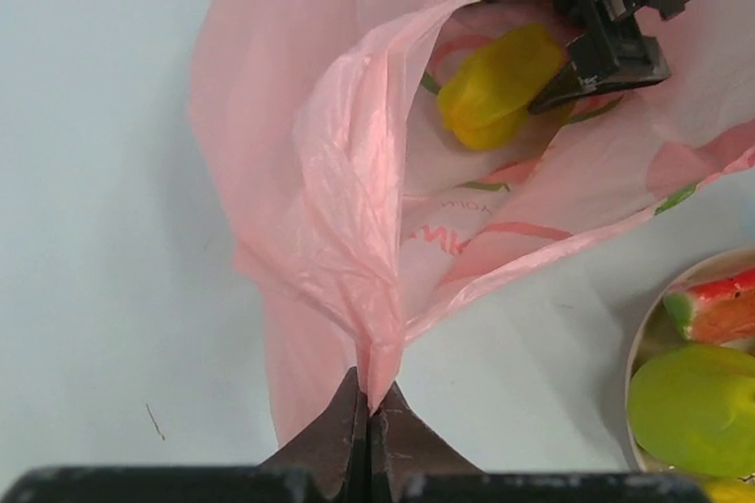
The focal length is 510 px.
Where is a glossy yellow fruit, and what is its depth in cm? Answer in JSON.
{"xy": [482, 104], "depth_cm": 31.8}
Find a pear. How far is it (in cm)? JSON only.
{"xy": [707, 407], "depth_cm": 23.6}
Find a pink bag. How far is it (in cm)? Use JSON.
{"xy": [441, 216], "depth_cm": 32.1}
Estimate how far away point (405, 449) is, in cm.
8.9
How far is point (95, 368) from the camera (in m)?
0.315
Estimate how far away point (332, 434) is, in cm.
9.7
